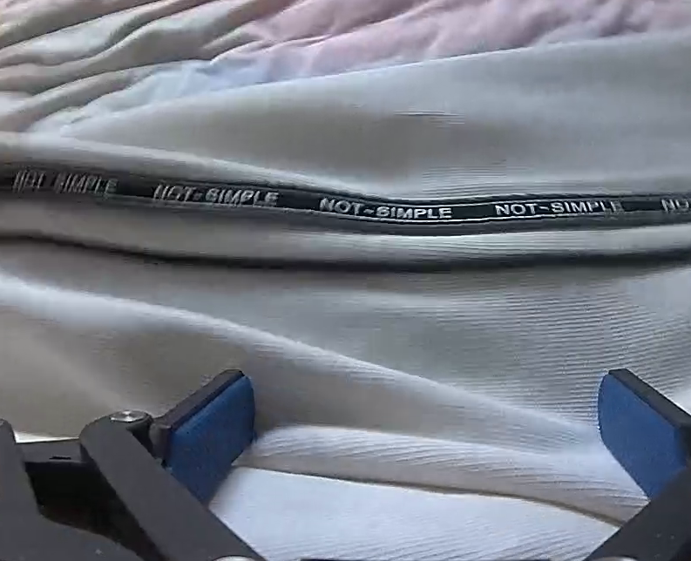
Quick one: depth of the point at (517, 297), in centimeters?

I'd estimate 18.7 cm.

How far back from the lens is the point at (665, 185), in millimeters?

It's 201 mm away.

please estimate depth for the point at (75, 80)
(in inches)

Its depth is about 13.7 in.

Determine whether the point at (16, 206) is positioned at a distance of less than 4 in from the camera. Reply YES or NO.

NO

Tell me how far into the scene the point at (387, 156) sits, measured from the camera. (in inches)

The camera is 9.1 in from the point at (387, 156).

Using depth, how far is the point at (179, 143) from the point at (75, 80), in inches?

Estimated: 5.9 in.

